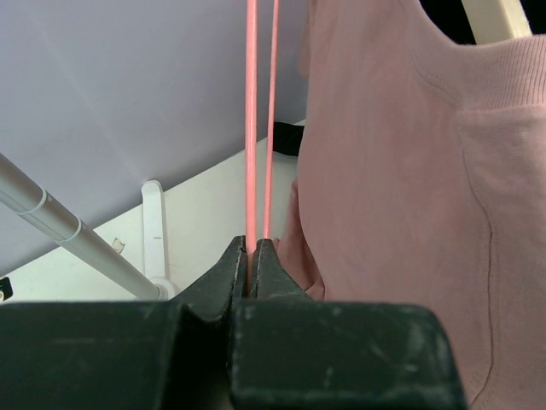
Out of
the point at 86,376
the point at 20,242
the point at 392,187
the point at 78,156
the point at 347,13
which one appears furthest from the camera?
the point at 20,242

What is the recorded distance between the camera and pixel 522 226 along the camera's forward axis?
10.4 centimetres

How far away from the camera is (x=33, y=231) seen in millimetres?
466

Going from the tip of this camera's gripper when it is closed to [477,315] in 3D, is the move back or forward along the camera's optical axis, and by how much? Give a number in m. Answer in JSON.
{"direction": "back", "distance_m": 0.027}

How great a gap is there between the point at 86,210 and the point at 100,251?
25.7 cm

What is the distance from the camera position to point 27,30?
0.290 metres

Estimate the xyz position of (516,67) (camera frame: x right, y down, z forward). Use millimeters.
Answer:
(80, -45, 106)

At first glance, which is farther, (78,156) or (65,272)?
(65,272)

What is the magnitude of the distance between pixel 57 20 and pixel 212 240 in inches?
12.64

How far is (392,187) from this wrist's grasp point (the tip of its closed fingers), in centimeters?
9.2

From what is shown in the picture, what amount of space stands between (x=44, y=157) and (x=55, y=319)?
43.9 cm

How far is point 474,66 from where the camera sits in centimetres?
11.9

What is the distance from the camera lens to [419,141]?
16.3cm

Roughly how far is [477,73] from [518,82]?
0.015 meters

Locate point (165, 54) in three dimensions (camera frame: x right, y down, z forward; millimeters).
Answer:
(-117, -177, 384)

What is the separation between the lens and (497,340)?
11.3 cm

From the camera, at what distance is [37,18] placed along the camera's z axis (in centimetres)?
28.9

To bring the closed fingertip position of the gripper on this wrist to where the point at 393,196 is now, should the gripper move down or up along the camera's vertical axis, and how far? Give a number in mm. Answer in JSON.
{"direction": "up", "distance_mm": 24}

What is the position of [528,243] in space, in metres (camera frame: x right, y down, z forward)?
(0.081, 0.011, 0.103)

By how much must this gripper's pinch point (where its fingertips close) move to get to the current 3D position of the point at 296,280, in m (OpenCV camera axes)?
(0.045, 0.080, 0.297)

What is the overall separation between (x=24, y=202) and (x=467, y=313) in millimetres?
236

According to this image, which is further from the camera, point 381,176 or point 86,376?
point 381,176

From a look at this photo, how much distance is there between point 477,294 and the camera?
12.2 cm

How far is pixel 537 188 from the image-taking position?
101 mm

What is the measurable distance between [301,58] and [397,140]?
0.350 meters

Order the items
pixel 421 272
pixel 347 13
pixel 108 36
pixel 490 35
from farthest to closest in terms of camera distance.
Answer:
pixel 108 36
pixel 347 13
pixel 421 272
pixel 490 35

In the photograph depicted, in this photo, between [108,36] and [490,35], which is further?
[108,36]
